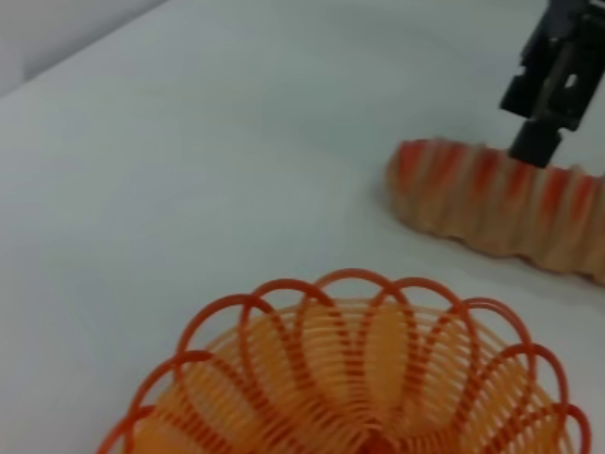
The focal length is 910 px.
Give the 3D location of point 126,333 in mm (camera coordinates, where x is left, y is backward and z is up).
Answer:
(73, -373, -44)

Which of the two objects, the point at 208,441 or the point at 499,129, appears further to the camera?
the point at 499,129

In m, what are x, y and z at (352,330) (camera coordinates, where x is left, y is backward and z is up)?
(-0.019, -0.344, -0.039)

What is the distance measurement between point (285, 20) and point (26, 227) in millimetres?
307

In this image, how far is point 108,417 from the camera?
0.334 m

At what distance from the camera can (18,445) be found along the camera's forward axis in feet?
1.042

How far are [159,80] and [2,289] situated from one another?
0.219 meters

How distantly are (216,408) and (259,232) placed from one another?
0.149m

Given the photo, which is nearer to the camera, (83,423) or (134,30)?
(83,423)

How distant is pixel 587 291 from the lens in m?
0.434

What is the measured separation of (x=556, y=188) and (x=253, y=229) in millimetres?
141

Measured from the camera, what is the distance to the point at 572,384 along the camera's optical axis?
1.251 ft

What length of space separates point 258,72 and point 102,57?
0.101m

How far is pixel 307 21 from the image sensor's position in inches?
26.26

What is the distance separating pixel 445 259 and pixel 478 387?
0.370ft

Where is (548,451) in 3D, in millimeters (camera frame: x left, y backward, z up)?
(-78, -301, -72)

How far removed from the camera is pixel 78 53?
584 mm

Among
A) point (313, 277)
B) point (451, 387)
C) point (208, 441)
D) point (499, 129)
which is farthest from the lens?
point (499, 129)

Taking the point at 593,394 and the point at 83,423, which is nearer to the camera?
the point at 83,423

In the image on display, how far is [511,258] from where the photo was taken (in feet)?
1.474

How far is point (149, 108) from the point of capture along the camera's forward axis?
53.4 centimetres

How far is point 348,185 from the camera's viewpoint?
19.26 inches

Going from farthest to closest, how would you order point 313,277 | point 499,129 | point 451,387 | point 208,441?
point 499,129, point 313,277, point 451,387, point 208,441
